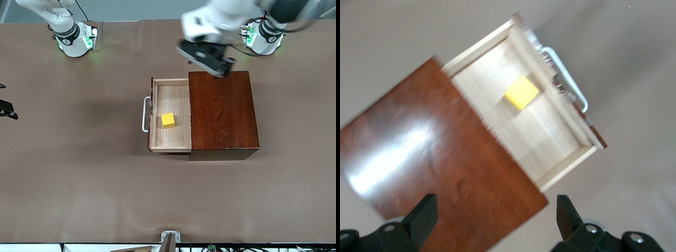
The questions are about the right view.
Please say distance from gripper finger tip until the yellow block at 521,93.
0.377 metres.
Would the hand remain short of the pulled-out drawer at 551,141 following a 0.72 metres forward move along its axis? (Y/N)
N.
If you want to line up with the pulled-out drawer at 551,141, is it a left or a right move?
Right.
